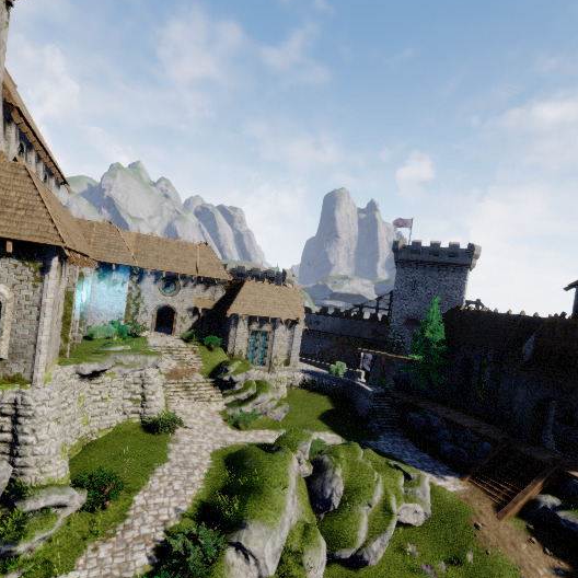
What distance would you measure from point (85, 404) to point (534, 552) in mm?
24283

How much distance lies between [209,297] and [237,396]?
37.8ft

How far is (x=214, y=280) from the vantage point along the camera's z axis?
34.1m

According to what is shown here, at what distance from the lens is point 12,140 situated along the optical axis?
16.5 meters

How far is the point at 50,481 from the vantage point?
12.8 m

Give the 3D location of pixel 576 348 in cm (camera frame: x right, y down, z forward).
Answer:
(1874, 395, 2328)

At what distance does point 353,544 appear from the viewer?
1574cm

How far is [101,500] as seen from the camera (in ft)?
43.6

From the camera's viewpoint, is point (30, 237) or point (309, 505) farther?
point (309, 505)

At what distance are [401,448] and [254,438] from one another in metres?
11.3

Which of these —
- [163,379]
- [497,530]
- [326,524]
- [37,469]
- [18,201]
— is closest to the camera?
[37,469]

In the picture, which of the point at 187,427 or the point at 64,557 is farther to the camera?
the point at 187,427

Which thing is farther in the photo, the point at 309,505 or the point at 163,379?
the point at 163,379

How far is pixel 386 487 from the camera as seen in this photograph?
19.4 meters

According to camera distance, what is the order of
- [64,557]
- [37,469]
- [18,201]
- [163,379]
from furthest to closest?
[163,379] → [18,201] → [37,469] → [64,557]

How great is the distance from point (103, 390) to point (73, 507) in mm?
7587

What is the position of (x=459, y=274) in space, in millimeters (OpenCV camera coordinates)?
(24473, -2028, 51393)

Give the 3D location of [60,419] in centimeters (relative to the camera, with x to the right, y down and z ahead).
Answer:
(-932, 534, 1382)

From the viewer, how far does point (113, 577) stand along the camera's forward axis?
10.8m

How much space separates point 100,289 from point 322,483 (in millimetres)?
21855

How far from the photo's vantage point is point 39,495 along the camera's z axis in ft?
39.0

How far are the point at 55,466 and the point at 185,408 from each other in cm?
1117

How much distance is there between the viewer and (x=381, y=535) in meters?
16.4
